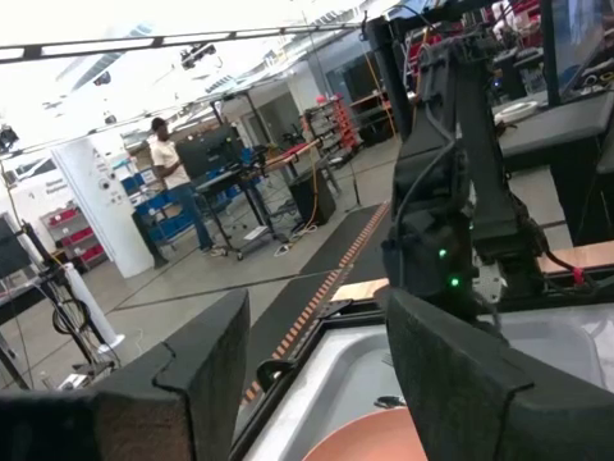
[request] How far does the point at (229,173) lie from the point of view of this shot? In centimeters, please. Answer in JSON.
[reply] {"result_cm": 471.6}
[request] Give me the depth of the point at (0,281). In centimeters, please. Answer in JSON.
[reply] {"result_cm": 309.4}
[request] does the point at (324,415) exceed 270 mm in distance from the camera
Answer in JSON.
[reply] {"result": true}
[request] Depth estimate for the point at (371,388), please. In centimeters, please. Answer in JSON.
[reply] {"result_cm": 64.6}
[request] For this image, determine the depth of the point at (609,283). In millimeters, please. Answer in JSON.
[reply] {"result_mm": 605}
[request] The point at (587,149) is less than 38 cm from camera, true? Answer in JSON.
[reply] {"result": false}
